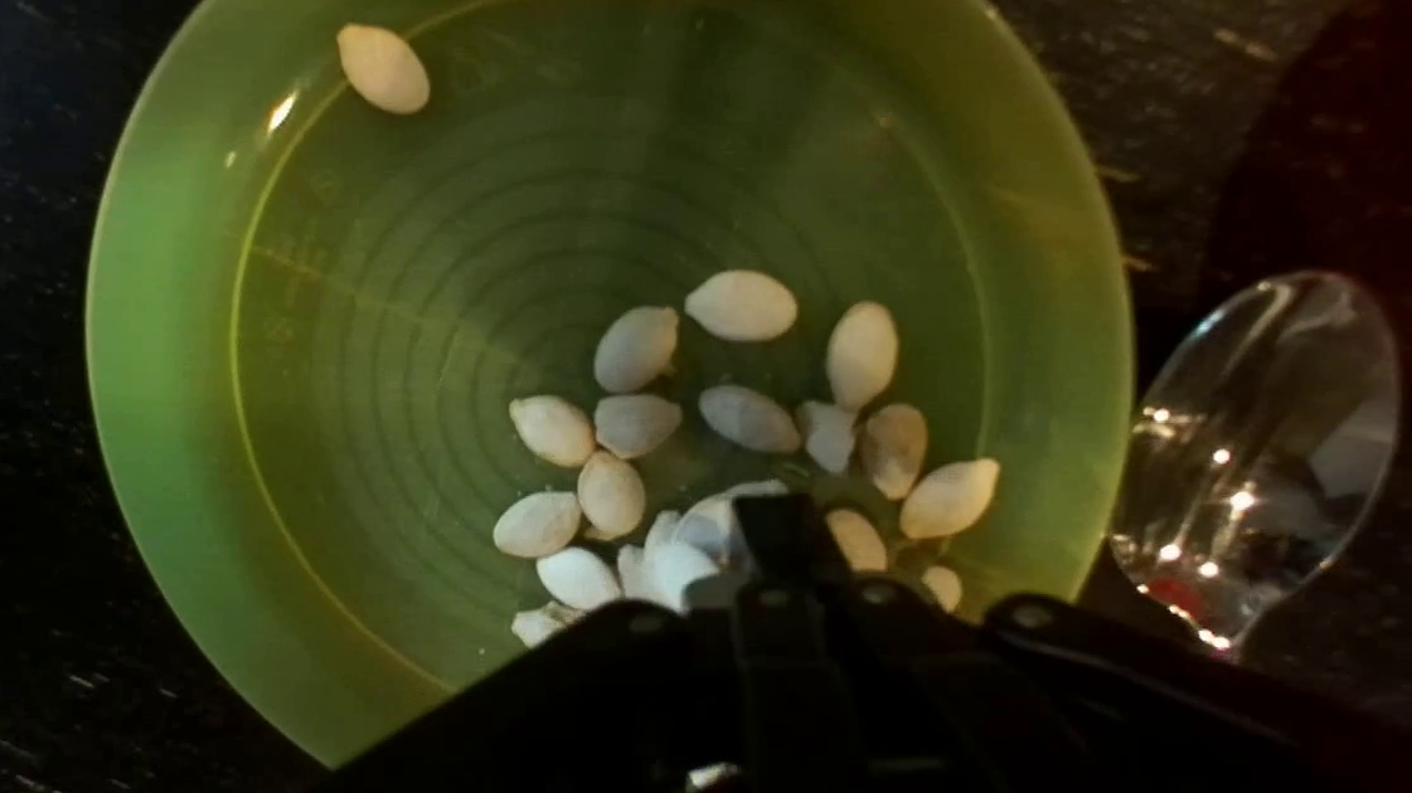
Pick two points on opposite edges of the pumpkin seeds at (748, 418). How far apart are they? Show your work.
Physical size: about 2.1 cm
Edges: (702, 395), (799, 444)
Size in pixels = sqrt((799 - 702)^2 + (444 - 395)^2) = 109 px
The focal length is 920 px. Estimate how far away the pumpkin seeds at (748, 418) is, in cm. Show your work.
Distance from the camera = focal length * physical size / size in pixels = 920 * 2.1 / 109 = 17.7 cm
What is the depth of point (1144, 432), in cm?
15.8
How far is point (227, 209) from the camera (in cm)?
17.6
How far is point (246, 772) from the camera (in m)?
0.227
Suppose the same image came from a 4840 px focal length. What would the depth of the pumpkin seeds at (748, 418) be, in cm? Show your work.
Distance from the camera = focal length * physical size / size in pixels = 4840 * 2.1 / 109 = 93.2 cm
